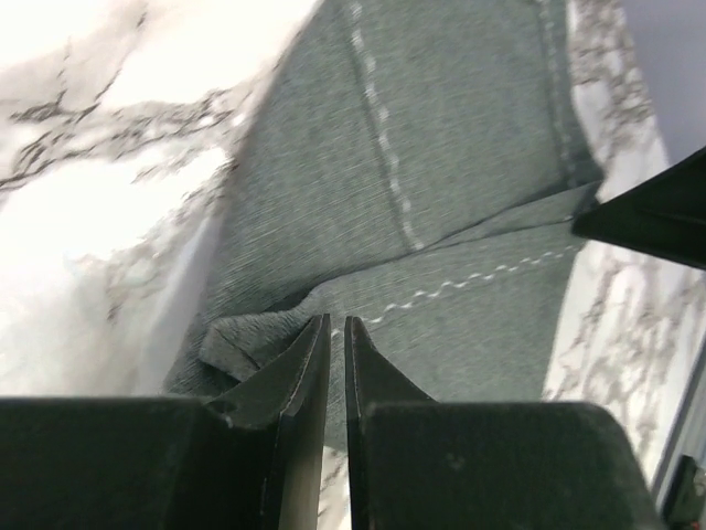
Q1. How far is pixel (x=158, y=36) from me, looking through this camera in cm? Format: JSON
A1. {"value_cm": 15.7}

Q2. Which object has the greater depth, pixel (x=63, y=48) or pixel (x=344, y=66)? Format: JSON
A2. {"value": "pixel (x=344, y=66)"}

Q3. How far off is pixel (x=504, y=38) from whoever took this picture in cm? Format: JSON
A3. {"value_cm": 27.1}

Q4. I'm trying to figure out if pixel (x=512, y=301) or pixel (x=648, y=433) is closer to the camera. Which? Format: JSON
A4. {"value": "pixel (x=512, y=301)"}

